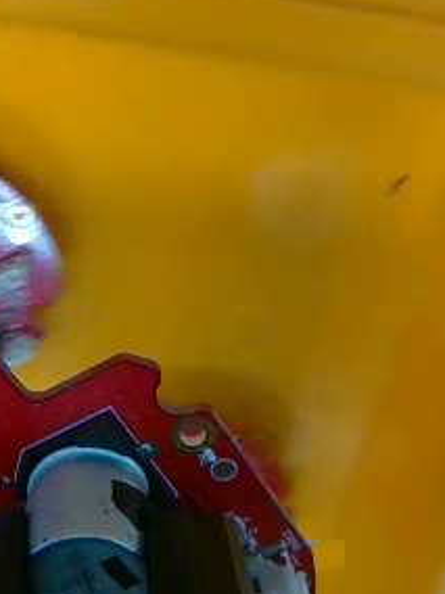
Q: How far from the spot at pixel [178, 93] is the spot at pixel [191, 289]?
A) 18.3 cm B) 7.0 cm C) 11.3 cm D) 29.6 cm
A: B
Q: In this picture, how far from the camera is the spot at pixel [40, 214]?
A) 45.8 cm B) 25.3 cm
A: B
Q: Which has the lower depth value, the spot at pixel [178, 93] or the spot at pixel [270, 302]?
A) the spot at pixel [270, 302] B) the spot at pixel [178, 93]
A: B
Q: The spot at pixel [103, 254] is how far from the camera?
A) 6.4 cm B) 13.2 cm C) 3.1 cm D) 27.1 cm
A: D
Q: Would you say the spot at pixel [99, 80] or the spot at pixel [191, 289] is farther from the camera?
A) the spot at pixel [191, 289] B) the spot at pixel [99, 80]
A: A
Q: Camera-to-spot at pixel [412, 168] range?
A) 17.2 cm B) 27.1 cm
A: B
